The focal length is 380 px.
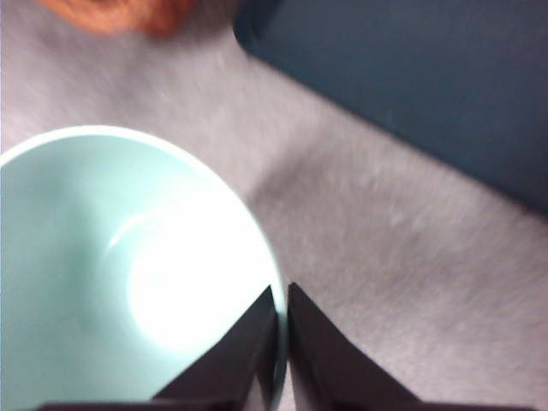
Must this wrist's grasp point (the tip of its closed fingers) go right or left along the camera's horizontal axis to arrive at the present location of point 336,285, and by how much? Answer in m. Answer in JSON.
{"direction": "right", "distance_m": 0.031}

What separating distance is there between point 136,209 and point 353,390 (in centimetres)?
12.3

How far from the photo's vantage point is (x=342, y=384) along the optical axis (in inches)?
2.77

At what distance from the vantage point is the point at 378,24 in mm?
240

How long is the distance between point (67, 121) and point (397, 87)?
0.779 feet

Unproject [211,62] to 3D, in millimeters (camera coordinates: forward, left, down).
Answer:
(270, 49, -99)

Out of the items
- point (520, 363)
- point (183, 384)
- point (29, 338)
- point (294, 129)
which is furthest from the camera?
point (294, 129)

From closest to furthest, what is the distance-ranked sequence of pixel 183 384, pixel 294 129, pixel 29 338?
pixel 183 384
pixel 29 338
pixel 294 129

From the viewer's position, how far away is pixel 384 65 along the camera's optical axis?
0.234 meters

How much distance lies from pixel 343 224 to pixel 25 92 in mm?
273

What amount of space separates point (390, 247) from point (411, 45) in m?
0.121

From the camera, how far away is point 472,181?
213 millimetres

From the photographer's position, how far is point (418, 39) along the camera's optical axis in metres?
0.232

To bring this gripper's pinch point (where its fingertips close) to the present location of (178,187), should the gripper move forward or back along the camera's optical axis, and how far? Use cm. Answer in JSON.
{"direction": "forward", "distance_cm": 2.8}

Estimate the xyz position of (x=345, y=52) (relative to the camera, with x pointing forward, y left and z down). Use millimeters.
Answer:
(242, -40, -95)

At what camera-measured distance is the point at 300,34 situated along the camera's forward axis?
0.253 m

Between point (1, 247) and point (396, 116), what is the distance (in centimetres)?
20.0

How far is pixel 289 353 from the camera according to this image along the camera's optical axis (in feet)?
0.350

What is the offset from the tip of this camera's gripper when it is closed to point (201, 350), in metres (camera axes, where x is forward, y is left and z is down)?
(0.037, 0.034, 0.031)

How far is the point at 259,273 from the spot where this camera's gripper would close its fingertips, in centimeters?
3.3

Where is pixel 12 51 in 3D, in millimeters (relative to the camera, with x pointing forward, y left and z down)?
(320, 223, -127)

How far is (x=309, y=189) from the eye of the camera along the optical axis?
9.25 inches

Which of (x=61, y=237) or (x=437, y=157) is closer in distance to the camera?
(x=61, y=237)

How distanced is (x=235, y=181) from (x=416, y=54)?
0.134 meters

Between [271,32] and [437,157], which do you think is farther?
[271,32]

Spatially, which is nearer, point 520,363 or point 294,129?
point 520,363

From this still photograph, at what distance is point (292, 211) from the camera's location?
235 millimetres
